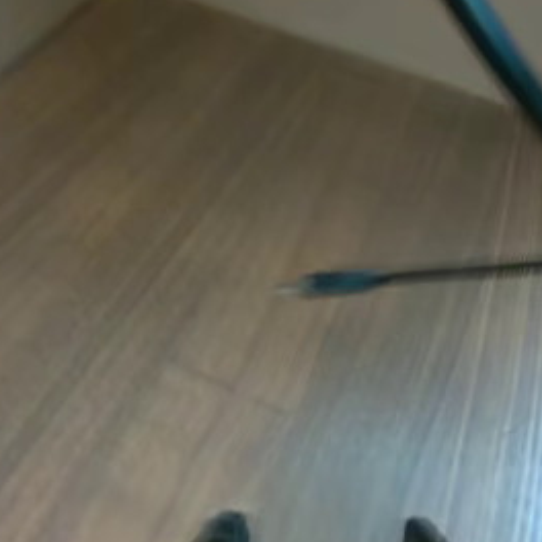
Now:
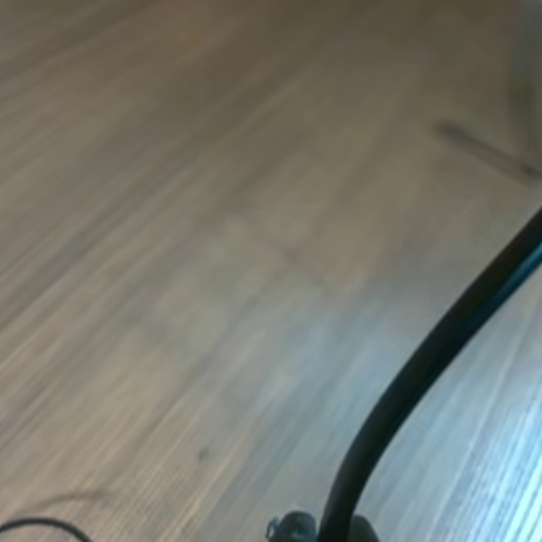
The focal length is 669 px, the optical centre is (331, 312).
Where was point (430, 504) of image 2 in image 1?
out of view
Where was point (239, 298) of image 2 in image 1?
[188, 442]
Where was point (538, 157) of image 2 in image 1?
[452, 222]
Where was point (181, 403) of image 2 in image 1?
out of view
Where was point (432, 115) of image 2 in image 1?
[340, 214]
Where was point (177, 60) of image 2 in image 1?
[91, 234]
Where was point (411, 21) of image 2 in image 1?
[304, 133]
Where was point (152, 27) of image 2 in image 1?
[63, 211]
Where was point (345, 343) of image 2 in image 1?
[299, 456]
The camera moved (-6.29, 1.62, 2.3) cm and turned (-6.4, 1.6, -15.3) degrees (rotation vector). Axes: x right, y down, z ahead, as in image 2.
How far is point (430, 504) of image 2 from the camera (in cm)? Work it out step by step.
Same point in image 1: out of view, so can't triangulate
Depth ~ 41.3 cm
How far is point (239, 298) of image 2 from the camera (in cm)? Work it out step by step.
Same point in image 1: (188, 442)
Lens distortion: small
Corrected for the turn = (188, 442) rotated by (6.4, -1.6, 15.3) degrees = (151, 323)
Shift in x = 151 - 239 = -88 px
Pixels from centre = 151 - 331 = -180 px
Depth = (focal length * move right - pixels from centre * move ahead) / shift = (669 * (-6.29) - (-180) * 2.3) / (-88) = (-4208.01 - (-414)) / (-88) = -3794.01 / (-88) = 43.1 cm
